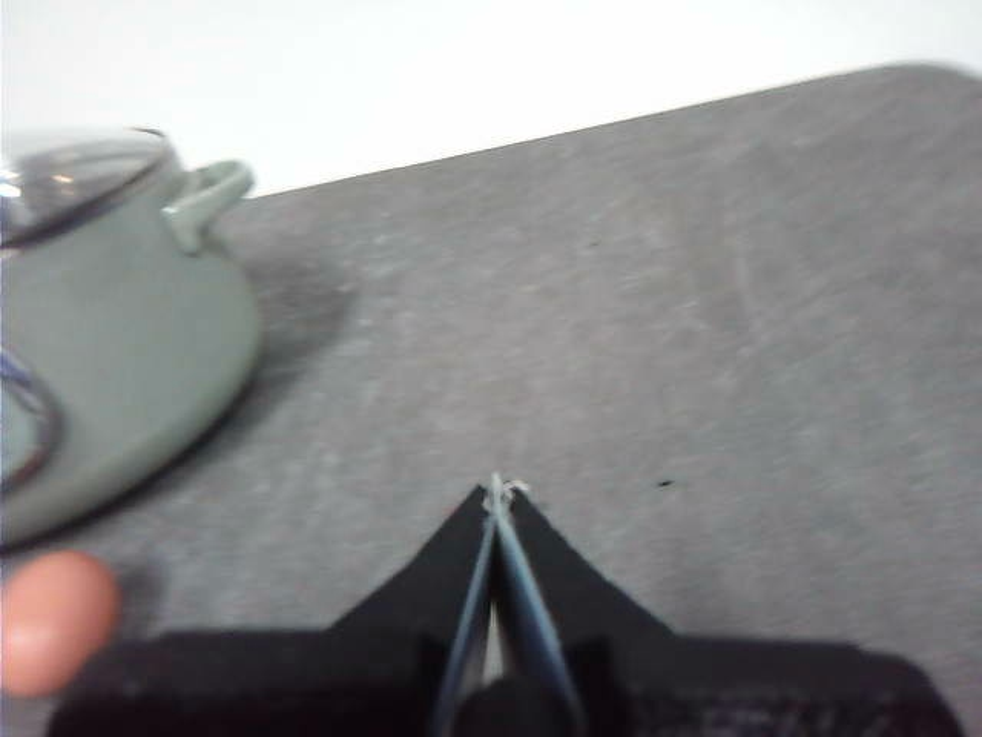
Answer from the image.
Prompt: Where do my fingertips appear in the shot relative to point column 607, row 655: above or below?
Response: Above

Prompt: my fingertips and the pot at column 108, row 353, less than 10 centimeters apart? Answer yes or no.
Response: No

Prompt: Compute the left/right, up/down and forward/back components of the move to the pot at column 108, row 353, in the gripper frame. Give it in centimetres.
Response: 17.5 centimeters left, 3.4 centimeters down, 17.6 centimeters forward

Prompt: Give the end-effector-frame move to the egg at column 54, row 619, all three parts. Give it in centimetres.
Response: 16.4 centimeters left, 10.5 centimeters down, 8.8 centimeters forward

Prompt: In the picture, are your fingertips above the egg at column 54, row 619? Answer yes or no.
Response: Yes

